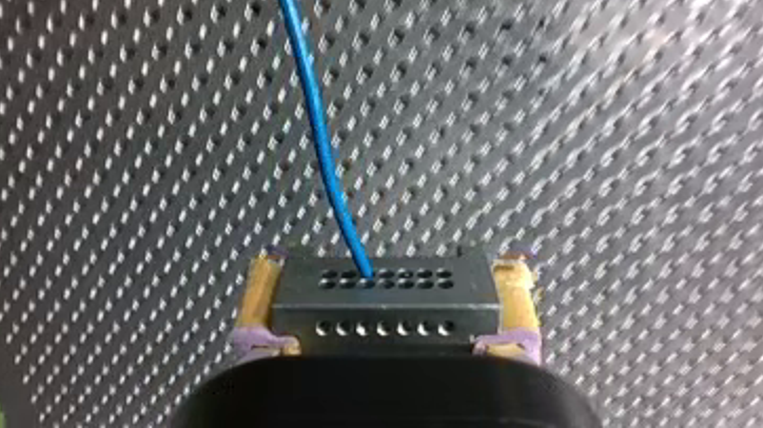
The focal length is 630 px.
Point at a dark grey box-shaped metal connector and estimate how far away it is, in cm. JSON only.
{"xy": [418, 308], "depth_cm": 11.3}
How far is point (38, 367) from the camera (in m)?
0.50
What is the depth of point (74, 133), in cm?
40.7
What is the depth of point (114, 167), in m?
0.41
